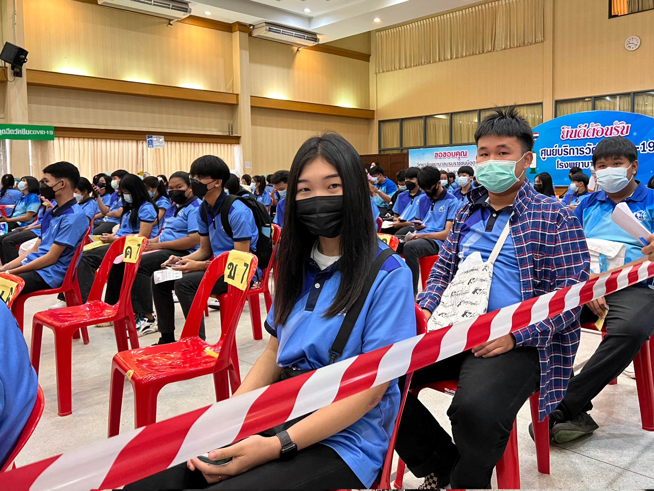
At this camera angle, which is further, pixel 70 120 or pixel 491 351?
pixel 70 120

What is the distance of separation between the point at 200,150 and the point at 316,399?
1496 centimetres

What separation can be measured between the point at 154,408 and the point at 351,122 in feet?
57.2

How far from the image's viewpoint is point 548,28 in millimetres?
14469

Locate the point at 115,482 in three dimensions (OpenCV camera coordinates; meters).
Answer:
(-0.34, 0.38, 0.84)

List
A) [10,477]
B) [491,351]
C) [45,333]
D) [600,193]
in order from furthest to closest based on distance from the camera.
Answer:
[45,333] > [600,193] > [491,351] > [10,477]

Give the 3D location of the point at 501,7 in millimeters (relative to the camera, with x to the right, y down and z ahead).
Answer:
(5137, -6991, 15258)

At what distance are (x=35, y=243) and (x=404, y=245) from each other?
3346mm

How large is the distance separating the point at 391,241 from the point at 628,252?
1.48m

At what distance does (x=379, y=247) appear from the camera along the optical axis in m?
1.42

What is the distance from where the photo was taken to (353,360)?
3.82ft

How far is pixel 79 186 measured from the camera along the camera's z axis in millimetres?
6992

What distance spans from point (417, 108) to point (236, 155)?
20.9 feet

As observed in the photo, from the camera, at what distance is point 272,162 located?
1684 centimetres

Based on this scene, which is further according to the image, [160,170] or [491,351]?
[160,170]

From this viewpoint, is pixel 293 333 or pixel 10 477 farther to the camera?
pixel 293 333

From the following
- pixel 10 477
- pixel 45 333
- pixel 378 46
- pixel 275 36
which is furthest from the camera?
pixel 378 46

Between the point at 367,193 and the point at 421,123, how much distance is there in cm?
1681

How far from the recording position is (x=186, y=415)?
0.94 m

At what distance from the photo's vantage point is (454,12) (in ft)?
53.3

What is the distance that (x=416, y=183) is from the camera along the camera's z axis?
667 centimetres

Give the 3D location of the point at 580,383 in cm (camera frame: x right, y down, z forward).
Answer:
(111, 61, 227)

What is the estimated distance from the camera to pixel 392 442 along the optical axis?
1.38m
